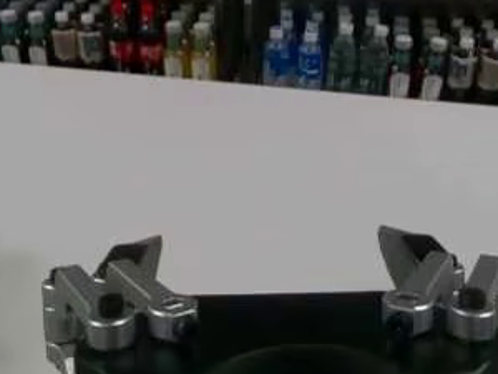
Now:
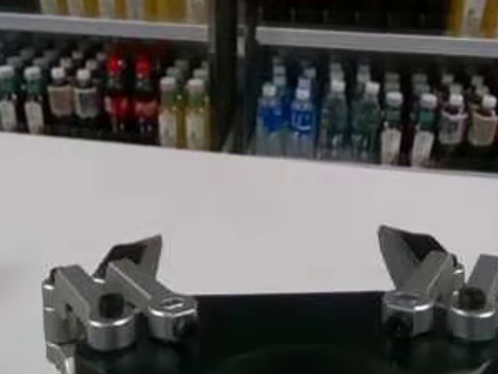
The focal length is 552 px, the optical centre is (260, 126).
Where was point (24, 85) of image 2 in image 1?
[27, 29]
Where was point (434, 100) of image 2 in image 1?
[443, 44]
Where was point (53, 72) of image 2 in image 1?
[57, 16]
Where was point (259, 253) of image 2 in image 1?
[273, 176]
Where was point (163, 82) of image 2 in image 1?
[168, 25]
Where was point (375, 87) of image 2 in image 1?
[385, 30]
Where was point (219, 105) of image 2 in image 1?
[225, 51]
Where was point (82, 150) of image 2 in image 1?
[90, 80]
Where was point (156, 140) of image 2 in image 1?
hidden
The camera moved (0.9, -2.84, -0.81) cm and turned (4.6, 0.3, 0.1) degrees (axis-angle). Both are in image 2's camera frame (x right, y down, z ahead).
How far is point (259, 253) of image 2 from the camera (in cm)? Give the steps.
Match in image 1: (273, 176)
Lens distortion: small
Without the rotation = (273, 176) rotated by (-4.6, -0.3, -0.1) degrees = (270, 221)
Disparity in y = 221 - 253 = -32 px
Pixels from centre = 221 - 126 = 95 px
Depth = (focal length * move down - pixels from centre * move ahead) / disparity = (552 * (-2.84) - 95 * (-0.81)) / (-32) = (-1567.68 - (-76.95)) / (-32) = -1490.73 / (-32) = 46.6 cm
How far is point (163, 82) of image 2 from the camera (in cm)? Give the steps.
Match in image 1: (168, 25)
Lens distortion: small
Without the rotation = (168, 25) rotated by (-4.6, -0.3, -0.1) degrees = (166, 70)
Disparity in y = 70 - 82 = -12 px
Pixels from centre = 70 - 126 = -56 px
Depth = (focal length * move down - pixels from centre * move ahead) / disparity = (552 * (-2.84) - (-56) * (-0.81)) / (-12) = (-1567.68 - 45.36) / (-12) = -1613.04 / (-12) = 134.4 cm
